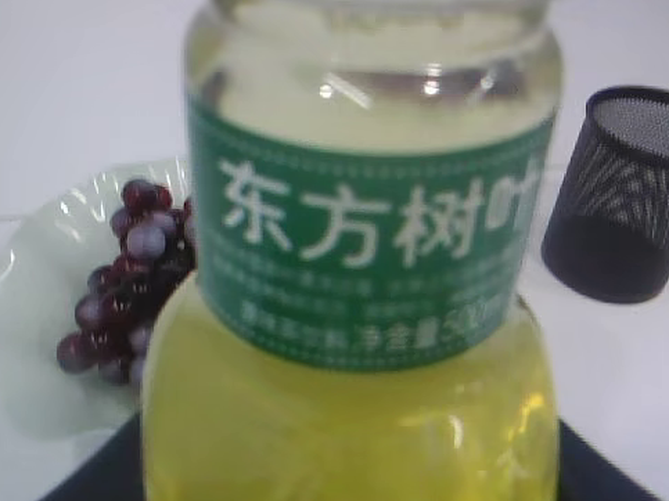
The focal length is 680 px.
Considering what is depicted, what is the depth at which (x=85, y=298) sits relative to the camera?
1.099 feet

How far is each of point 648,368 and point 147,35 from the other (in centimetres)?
54.1

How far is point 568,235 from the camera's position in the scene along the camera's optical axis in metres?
0.424

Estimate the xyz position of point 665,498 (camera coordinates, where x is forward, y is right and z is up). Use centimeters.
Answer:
(32.4, 15.5, -11.7)

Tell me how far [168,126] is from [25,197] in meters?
0.129

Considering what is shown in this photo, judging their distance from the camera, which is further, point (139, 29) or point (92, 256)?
point (139, 29)

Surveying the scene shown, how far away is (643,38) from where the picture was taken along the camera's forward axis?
757 mm

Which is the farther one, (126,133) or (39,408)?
(126,133)

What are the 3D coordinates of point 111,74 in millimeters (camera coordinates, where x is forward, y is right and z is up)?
(610, -199, 158)

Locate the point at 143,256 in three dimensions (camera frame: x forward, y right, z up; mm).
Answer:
(337, -95, -3)

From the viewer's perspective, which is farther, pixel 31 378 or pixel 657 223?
pixel 657 223

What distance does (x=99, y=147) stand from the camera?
52.2 centimetres

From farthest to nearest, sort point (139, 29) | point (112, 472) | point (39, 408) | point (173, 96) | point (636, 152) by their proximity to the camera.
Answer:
point (139, 29)
point (173, 96)
point (636, 152)
point (39, 408)
point (112, 472)

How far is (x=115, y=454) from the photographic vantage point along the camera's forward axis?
0.297 feet

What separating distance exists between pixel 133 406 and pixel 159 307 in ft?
0.158

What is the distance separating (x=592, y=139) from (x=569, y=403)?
147mm

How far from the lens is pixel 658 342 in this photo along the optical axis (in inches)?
15.83

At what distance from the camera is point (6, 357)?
31.1 cm

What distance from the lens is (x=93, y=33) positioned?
0.671 meters

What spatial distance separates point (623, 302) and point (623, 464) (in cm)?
11.9

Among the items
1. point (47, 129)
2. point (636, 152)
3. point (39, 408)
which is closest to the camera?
point (39, 408)

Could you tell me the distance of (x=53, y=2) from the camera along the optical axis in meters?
0.723

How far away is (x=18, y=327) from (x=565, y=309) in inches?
12.04
